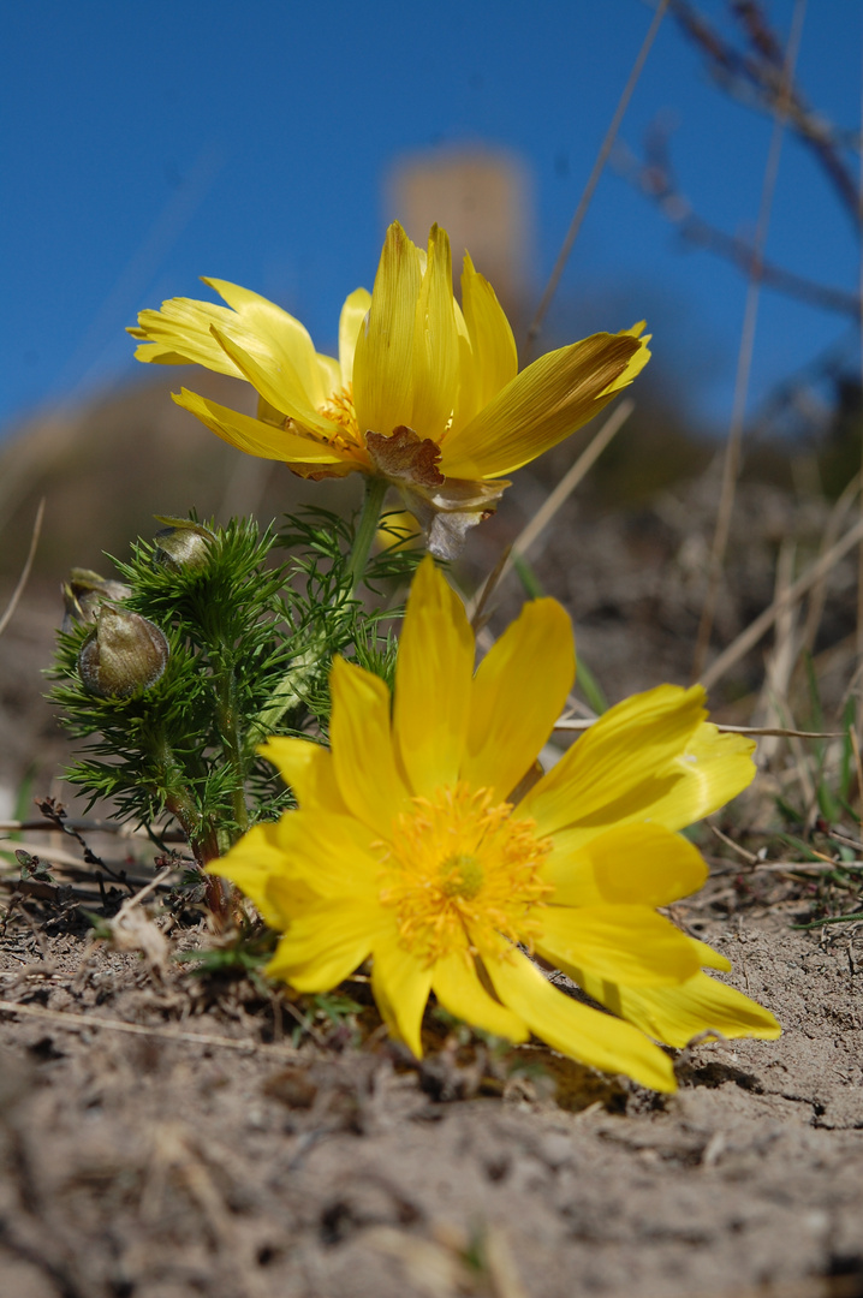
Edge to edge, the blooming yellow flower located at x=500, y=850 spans six centimetres.
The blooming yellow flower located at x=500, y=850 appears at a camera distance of fifteen centimetres.
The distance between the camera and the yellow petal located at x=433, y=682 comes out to fifteen centimetres.
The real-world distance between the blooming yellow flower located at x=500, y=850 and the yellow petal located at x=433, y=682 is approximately two centimetres.
